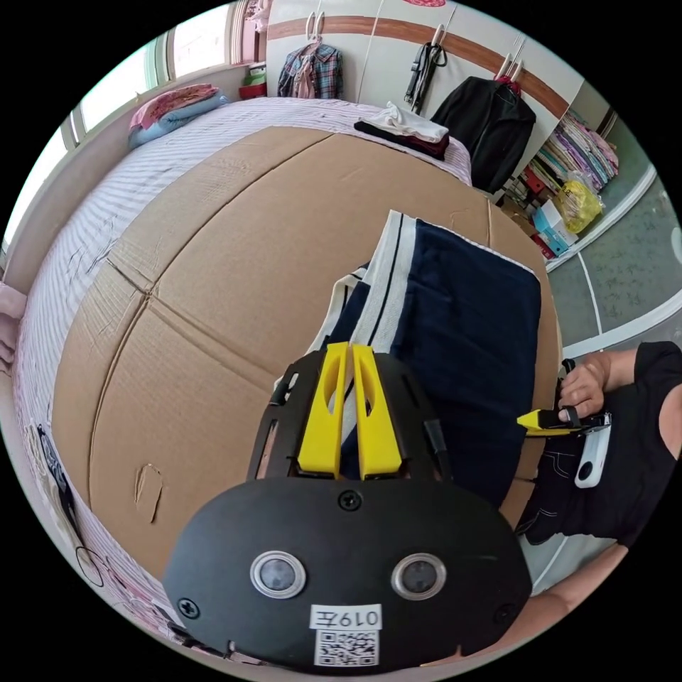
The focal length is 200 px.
Q: Please report the distance between the lens and pixel (255, 369). Answer in a sentence.
A: In camera coordinates, pixel (255, 369) has a depth of 9.4 inches.
Q: Please report the distance between the lens and pixel (462, 428). Answer in a sentence.
A: In camera coordinates, pixel (462, 428) has a depth of 8.8 inches.
Q: Please report the distance between the lens and pixel (331, 267). Answer in a sentence.
A: In camera coordinates, pixel (331, 267) has a depth of 11.4 inches.
Q: Please report the distance between the lens and pixel (210, 192). Answer in a sentence.
A: In camera coordinates, pixel (210, 192) has a depth of 12.4 inches.
Q: Please report the distance between the lens and pixel (406, 334). Answer in a sentence.
A: In camera coordinates, pixel (406, 334) has a depth of 9.7 inches.
